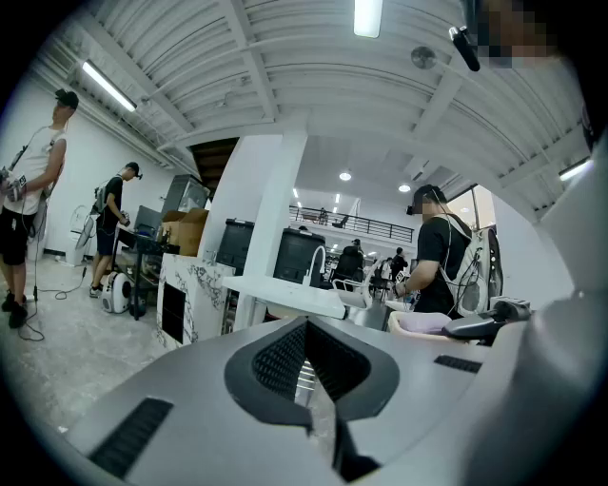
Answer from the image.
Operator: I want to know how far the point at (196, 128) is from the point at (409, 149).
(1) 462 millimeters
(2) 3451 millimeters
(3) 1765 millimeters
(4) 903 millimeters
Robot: 2
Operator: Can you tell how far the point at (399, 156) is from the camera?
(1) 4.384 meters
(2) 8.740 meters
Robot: 1
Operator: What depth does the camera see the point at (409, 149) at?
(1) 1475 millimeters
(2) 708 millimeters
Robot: 1
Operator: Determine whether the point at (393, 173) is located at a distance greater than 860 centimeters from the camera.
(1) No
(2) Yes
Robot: 1
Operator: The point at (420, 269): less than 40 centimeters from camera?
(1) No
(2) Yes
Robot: 1
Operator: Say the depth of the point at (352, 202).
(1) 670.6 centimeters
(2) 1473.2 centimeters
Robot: 1
